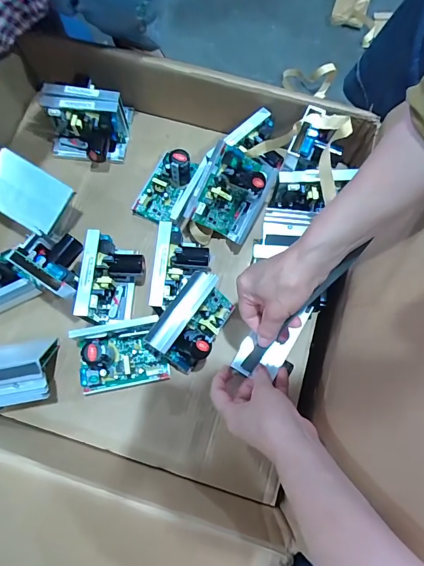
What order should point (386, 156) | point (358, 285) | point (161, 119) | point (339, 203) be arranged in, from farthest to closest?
1. point (161, 119)
2. point (358, 285)
3. point (339, 203)
4. point (386, 156)

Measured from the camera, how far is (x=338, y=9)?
86.1 centimetres

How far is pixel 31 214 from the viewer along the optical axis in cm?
49.2

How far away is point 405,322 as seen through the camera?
0.332 m

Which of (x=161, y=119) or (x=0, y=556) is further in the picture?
(x=161, y=119)

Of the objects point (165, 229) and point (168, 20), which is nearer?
point (165, 229)

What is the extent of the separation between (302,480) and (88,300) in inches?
12.14

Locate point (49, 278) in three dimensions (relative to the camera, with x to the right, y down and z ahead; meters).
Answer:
(-0.185, -0.006, 0.417)

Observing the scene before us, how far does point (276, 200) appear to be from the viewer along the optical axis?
551 mm

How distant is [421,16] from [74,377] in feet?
2.020

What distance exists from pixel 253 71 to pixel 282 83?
75 mm

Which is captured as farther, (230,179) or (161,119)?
(161,119)

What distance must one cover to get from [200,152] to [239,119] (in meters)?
0.082

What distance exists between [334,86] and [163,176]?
50.0 cm

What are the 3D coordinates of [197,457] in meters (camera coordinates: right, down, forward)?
(-0.018, 0.223, 0.469)

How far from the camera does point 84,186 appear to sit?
557 millimetres

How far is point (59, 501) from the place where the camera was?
1.217 feet

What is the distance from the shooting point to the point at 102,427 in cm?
47.6

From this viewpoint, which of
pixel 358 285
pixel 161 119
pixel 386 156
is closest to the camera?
pixel 386 156

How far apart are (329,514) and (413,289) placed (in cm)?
20.6

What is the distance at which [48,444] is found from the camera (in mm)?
438

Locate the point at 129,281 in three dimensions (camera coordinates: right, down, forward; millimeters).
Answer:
(-117, -2, 519)

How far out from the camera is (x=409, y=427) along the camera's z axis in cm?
28.4
